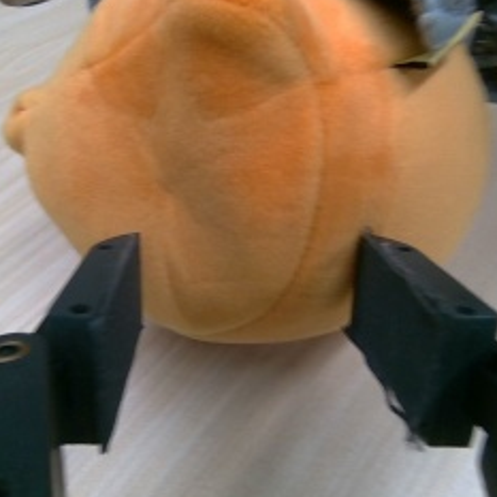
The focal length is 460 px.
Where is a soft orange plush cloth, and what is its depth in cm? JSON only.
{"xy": [227, 131], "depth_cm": 10.8}
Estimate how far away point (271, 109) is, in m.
0.11
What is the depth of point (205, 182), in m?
0.11
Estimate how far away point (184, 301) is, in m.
0.11
